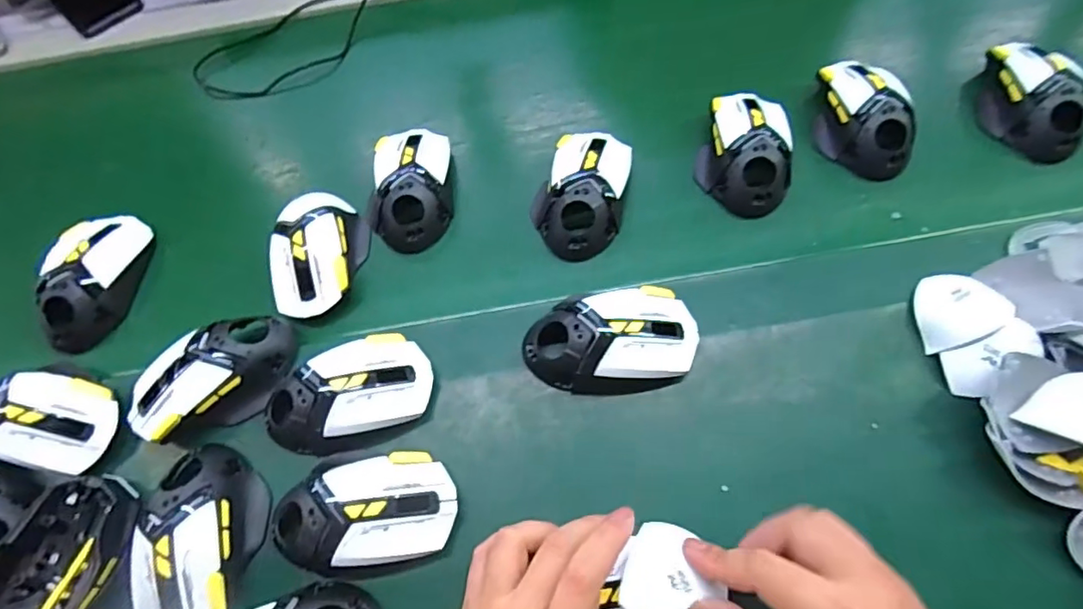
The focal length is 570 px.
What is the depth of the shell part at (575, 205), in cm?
46.8
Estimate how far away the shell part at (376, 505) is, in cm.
35.7
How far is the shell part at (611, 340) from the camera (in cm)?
39.6
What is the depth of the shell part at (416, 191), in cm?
48.5
